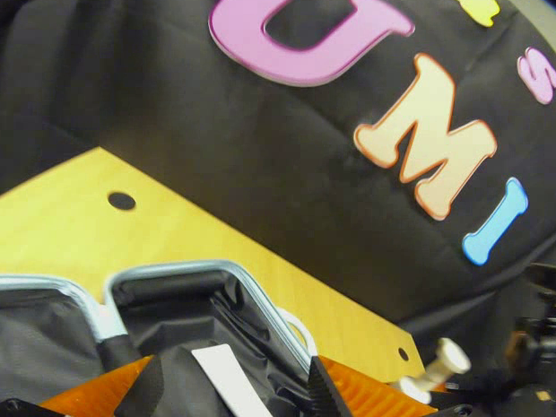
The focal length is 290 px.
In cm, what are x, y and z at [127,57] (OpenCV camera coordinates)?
(-27.6, -35.2, 43.7)

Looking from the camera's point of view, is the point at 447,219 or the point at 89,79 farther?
the point at 447,219

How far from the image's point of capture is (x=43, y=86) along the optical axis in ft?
1.38

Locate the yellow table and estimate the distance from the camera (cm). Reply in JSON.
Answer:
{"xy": [45, 221], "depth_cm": 31.3}

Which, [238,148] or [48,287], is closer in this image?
[48,287]

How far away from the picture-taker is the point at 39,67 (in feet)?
1.27

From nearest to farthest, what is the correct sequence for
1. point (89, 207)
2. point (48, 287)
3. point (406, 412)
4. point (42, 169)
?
point (406, 412), point (48, 287), point (89, 207), point (42, 169)

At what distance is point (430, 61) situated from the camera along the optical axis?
0.44m

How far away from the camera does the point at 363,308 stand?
73.3cm

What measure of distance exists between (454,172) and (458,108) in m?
0.16

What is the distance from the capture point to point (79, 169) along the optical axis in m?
0.45

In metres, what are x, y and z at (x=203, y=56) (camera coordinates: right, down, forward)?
(-0.124, -0.324, 0.448)

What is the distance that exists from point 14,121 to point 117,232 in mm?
468

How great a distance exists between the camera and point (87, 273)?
0.30 metres

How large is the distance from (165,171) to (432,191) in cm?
57.8

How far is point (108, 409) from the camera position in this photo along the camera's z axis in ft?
0.21

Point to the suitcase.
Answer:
(1, 336)

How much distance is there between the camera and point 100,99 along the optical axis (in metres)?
0.47

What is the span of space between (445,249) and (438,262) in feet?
0.15
